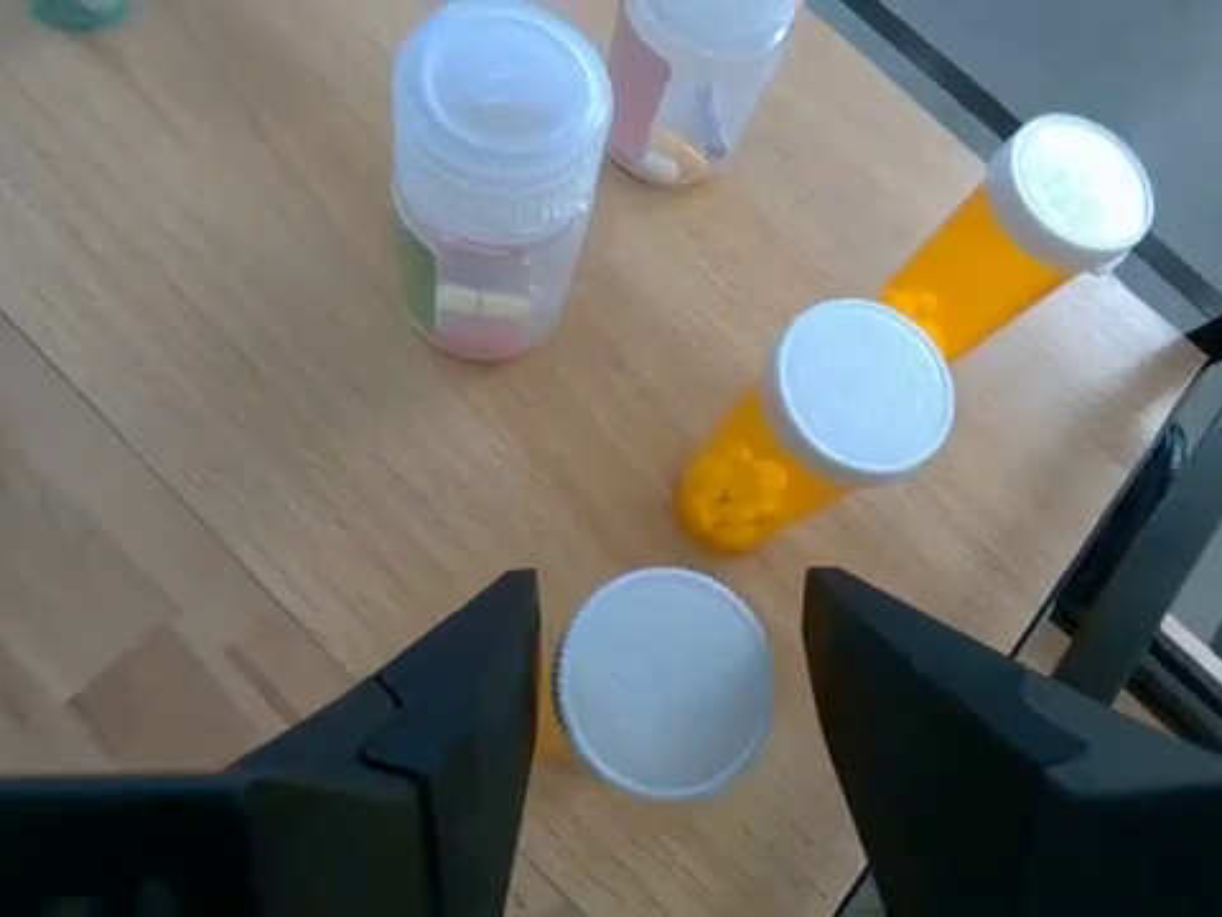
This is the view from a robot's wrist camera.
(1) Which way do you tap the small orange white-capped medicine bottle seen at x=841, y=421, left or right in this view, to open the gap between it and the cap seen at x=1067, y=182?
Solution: Left.
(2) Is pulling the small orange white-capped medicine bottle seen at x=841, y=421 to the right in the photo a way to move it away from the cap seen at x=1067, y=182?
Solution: No.
